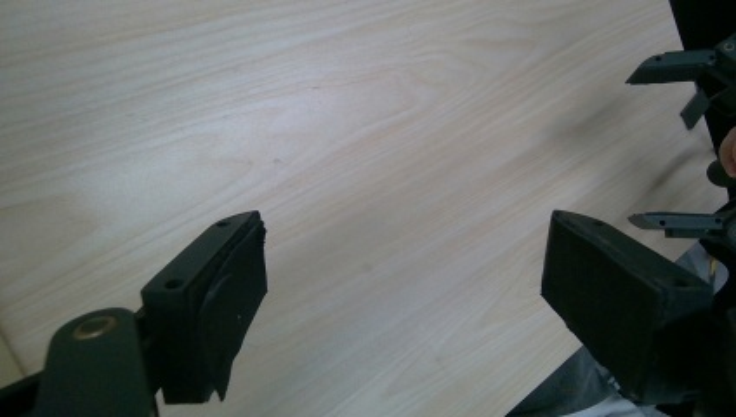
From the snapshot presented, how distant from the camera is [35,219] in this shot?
17.1 centimetres

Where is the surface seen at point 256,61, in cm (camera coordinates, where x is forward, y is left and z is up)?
(21.1, 6.3, 8.2)

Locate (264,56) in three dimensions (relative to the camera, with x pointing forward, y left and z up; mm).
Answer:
(213, 59, 86)

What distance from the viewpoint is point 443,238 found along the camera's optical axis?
25.6cm

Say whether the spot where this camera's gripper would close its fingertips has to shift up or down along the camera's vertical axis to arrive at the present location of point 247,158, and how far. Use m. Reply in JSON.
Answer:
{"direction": "up", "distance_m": 0.035}

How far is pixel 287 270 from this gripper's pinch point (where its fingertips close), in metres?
0.119

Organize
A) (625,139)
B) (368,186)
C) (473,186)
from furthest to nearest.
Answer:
(625,139) > (473,186) > (368,186)

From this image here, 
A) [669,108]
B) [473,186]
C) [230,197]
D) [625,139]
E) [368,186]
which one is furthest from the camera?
[669,108]

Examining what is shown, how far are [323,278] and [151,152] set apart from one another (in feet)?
0.374

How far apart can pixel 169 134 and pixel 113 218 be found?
0.049m

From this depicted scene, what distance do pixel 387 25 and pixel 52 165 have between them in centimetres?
20.0

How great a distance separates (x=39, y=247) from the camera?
172 mm

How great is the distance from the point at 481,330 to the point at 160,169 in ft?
0.749

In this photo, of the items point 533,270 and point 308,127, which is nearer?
point 308,127

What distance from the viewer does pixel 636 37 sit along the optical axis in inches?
13.40

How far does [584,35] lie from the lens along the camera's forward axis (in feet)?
1.031

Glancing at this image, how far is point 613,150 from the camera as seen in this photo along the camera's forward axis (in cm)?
32.6

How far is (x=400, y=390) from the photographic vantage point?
0.242 meters

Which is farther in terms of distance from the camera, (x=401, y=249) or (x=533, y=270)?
(x=533, y=270)

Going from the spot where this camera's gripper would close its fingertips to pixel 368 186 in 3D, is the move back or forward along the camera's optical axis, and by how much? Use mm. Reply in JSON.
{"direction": "forward", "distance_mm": 122}

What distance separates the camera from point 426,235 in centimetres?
25.1

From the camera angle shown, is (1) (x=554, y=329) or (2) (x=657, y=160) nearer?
(1) (x=554, y=329)

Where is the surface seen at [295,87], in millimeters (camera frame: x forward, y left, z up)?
(219, 42, 70)

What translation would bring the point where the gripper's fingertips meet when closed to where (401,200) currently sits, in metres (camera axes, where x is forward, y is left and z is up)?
(0.131, -0.012, 0.013)

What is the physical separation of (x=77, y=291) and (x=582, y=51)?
385 mm

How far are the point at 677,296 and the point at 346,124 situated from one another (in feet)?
0.631

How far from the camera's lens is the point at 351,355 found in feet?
0.753
